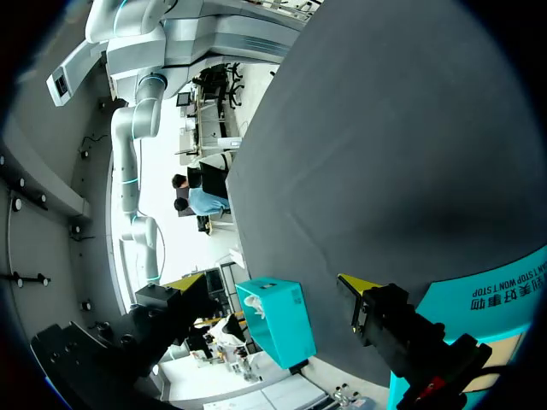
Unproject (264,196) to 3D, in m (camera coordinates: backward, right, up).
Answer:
(-0.688, -0.027, 0.051)

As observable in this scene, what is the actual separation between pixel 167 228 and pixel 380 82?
3438 millimetres

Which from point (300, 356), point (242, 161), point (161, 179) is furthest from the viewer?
point (161, 179)

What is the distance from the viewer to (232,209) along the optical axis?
1.16 metres

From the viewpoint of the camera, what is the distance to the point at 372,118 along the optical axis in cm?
25.0

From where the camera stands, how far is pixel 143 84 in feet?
1.45

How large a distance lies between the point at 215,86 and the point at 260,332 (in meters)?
3.93

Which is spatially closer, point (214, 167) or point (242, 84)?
point (214, 167)

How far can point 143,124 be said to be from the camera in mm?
428

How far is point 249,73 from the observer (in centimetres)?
254.5

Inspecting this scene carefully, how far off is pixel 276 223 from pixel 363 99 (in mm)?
476

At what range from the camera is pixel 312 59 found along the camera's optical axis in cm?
32.9

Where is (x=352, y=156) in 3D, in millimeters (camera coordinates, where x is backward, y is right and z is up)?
(-310, 154, 100)

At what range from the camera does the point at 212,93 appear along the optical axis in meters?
3.02

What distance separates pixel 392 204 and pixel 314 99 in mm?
296

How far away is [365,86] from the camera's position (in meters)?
0.24

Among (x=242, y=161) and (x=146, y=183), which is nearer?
(x=242, y=161)

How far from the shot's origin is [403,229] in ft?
0.77

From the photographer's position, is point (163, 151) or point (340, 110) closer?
point (340, 110)

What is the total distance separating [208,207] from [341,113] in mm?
2203

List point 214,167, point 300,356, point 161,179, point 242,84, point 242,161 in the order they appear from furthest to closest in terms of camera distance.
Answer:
point 161,179, point 242,84, point 214,167, point 242,161, point 300,356

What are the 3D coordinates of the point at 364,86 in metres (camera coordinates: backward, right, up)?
(-0.241, 0.169, 0.224)

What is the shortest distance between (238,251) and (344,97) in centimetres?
288.7
